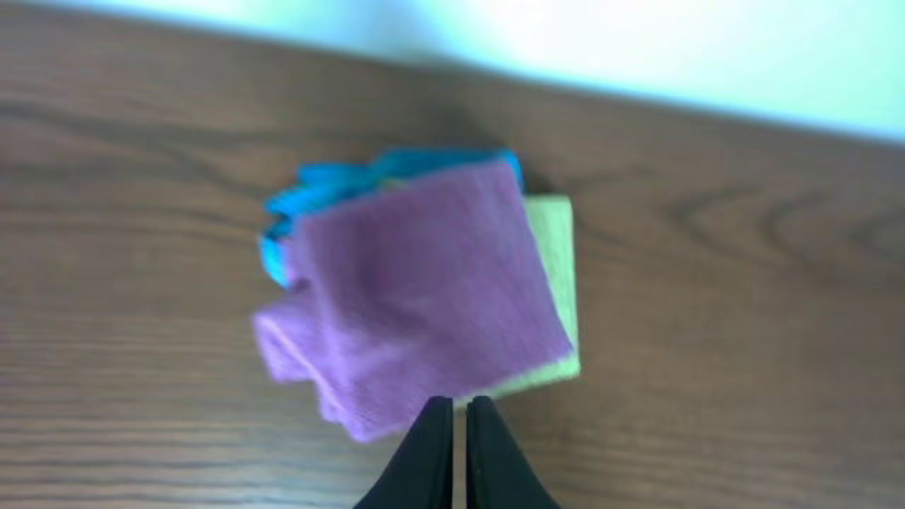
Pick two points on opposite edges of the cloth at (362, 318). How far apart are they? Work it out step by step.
Actual size: about 16.3 cm
Opposite edges: (262, 352), (540, 260)
Apparent size = sqrt((540 - 262)^2 + (352 - 260)^2) = 293 px
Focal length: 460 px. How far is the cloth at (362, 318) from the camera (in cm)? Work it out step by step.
Distance from the camera = focal length * actual size / apparent size = 460 * 16.3 / 293 = 25.6 cm
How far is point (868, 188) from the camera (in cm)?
45.2
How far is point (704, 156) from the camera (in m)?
0.42
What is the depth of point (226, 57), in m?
0.34
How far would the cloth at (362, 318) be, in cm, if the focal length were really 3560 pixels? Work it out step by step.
Distance from the camera = focal length * actual size / apparent size = 3560 * 16.3 / 293 = 198.0 cm
